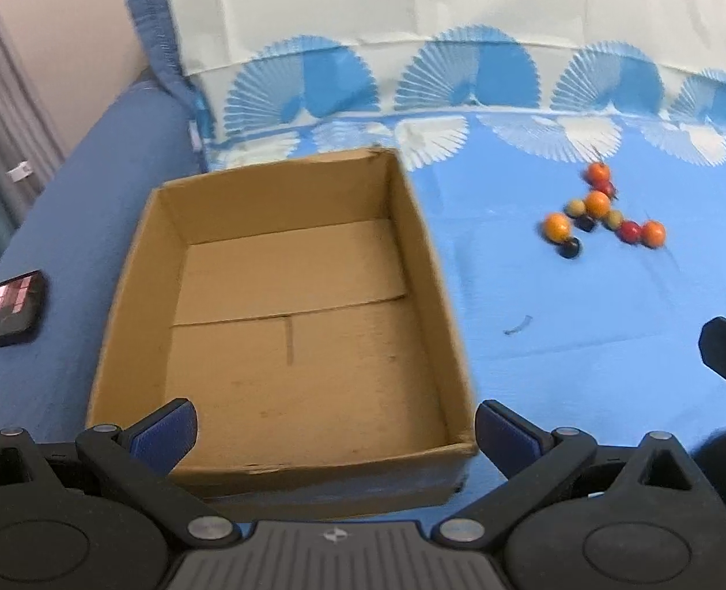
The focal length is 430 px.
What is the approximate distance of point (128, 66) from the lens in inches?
29.57

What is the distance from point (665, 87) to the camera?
24.62 inches

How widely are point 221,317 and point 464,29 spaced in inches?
22.87

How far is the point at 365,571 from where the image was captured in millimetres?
51

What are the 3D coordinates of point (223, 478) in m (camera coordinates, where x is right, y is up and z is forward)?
(-0.088, -0.117, 0.245)

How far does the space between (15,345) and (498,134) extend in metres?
0.72

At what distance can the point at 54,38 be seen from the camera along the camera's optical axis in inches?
25.58

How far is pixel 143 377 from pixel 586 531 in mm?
386

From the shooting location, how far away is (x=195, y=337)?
43.0cm

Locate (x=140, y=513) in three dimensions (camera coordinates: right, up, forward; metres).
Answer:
(-0.036, -0.036, 0.057)

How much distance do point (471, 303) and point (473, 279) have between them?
34 millimetres

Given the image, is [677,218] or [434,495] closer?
[434,495]

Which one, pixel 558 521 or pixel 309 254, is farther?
pixel 309 254

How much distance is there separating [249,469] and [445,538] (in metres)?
0.21

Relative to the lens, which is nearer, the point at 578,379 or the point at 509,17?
the point at 578,379

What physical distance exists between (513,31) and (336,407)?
2.135ft

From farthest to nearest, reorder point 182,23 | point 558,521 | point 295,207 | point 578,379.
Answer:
point 182,23 > point 295,207 > point 578,379 > point 558,521

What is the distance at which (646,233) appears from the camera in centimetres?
48.0

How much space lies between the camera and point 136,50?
28.56 inches

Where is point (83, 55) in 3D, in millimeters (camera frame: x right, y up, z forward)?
(-622, 548, 703)

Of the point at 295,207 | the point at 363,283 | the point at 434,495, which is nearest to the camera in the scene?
the point at 434,495

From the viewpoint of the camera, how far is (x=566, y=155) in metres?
0.61

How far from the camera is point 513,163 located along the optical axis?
0.61 metres
